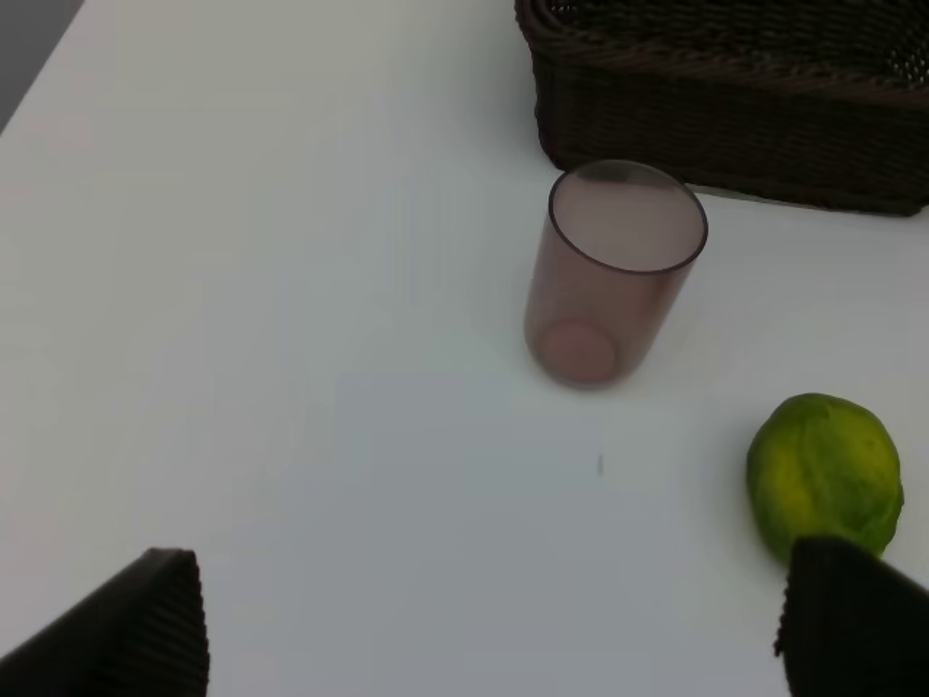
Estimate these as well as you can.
Question: If the green-yellow fruit at (825, 474) should be pushed toward the mauve cup, do the fingers go on its right or left side in the camera image? Answer in JSON.
Answer: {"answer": "right"}

Question: Is it untrue that the green-yellow fruit at (825, 474) is not right of the mauve cup? Answer in JSON.
Answer: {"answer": "yes"}

